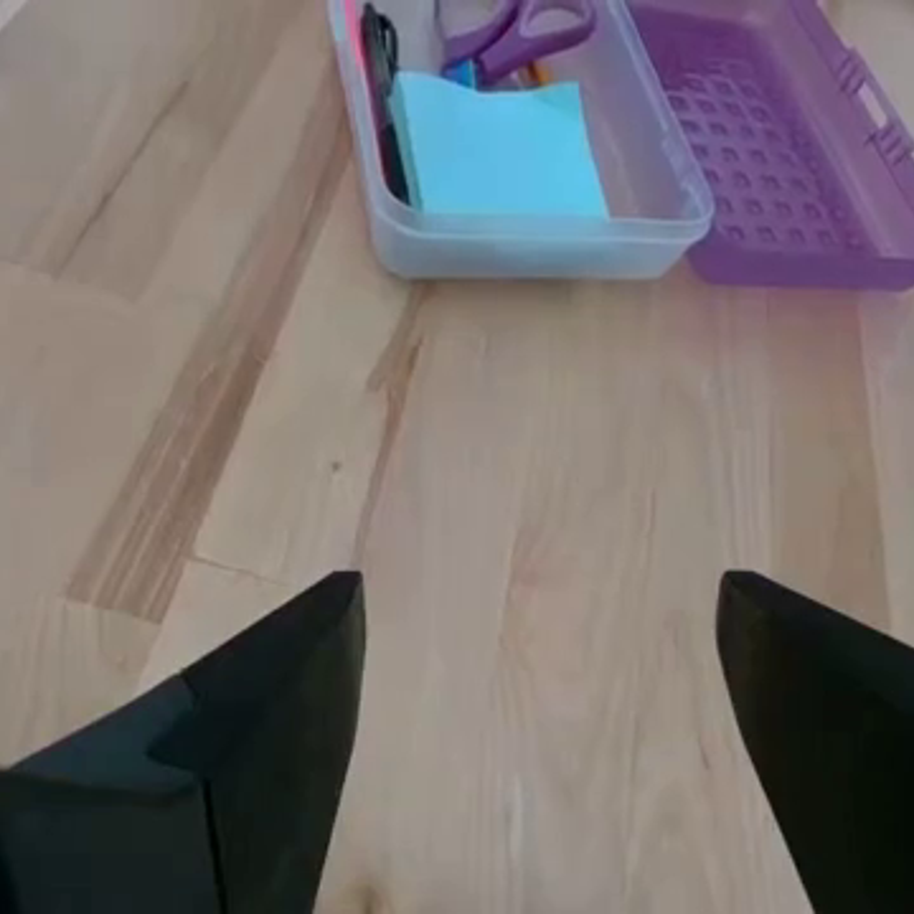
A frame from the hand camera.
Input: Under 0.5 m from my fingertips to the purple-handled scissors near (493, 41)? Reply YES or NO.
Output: YES
